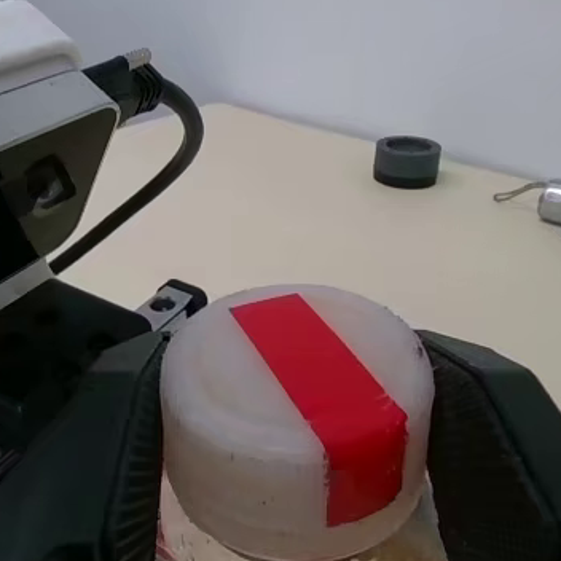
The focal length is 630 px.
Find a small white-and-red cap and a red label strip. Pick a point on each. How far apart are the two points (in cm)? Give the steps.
Small white-and-red cap: at (297, 388), depth ≈ 8.3 cm
Red label strip: at (356, 419), depth ≈ 7.8 cm
Gap in the image plane ≈ 0.7 cm
Depth gap = 8.3 - 7.8 = 0.5 cm
Straight-line distance = √(gap in the image plane² + depth gap²) = √(0.7² + 0.5²) = 0.9 cm
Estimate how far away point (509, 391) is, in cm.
7.5
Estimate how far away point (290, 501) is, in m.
0.078
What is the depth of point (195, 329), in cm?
9.5
